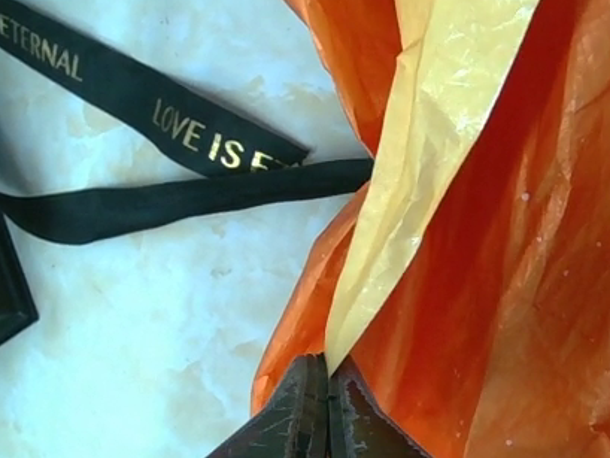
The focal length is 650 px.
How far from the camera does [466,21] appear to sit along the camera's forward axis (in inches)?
4.42

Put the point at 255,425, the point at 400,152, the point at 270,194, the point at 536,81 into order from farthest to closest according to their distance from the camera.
the point at 270,194
the point at 536,81
the point at 400,152
the point at 255,425

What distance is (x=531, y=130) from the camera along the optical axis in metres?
0.166

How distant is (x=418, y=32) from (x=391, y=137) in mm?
20

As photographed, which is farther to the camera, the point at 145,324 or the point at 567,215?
the point at 145,324

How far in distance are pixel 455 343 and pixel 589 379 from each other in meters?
0.036

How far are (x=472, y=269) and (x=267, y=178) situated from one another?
7.8 centimetres

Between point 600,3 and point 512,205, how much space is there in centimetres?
5.3

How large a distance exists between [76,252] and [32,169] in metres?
0.046

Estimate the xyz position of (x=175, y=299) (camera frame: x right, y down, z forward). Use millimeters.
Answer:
(-51, 28, 256)

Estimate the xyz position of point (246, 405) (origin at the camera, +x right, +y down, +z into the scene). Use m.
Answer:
(-0.021, 0.066, 0.238)

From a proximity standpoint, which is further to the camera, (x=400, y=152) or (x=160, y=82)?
(x=160, y=82)

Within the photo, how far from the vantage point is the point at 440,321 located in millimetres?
175

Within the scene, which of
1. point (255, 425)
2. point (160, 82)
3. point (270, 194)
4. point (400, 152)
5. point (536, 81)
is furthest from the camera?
point (160, 82)

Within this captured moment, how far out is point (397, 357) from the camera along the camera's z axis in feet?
0.551

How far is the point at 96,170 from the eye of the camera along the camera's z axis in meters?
0.278

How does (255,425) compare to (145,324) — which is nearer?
(255,425)

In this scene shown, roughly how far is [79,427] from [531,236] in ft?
0.740

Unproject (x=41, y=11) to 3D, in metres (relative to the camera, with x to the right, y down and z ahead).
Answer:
(-0.113, -0.093, 0.291)

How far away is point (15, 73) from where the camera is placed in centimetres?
30.5

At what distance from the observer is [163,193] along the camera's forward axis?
247 mm

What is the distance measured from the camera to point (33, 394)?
0.315 m

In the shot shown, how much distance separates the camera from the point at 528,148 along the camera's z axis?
16.7 centimetres
